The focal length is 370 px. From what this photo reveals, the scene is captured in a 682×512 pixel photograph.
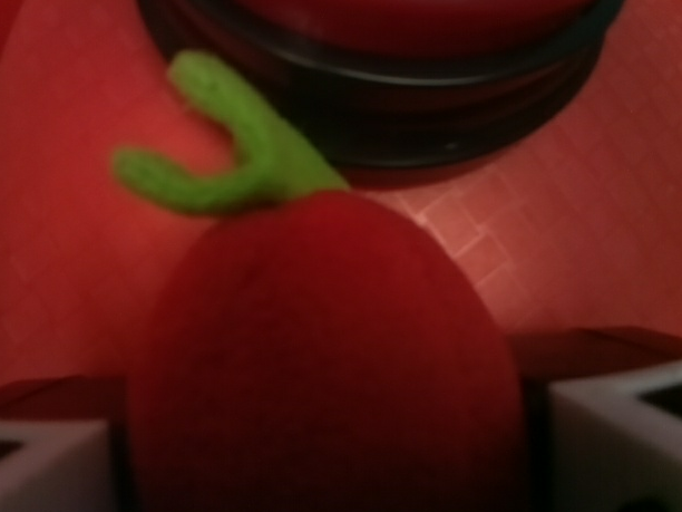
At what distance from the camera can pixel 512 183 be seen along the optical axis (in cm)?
7.2

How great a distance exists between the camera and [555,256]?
7.2cm

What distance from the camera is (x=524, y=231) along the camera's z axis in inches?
2.83

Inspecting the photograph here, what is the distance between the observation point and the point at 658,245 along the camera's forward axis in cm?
7.5

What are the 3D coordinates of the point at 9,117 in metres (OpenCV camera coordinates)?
(-0.063, -0.027, 0.063)

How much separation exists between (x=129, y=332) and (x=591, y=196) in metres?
0.093

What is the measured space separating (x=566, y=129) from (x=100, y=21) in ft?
0.312

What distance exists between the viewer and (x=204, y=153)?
66 millimetres

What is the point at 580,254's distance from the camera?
0.073 m

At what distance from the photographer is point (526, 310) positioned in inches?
2.79

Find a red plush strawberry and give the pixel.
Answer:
[324,372]

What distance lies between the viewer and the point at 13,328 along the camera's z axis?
0.061 meters

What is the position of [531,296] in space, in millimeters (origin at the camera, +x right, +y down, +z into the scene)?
(37, 8, 71)

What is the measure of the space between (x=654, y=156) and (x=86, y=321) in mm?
120

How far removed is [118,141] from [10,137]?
22mm
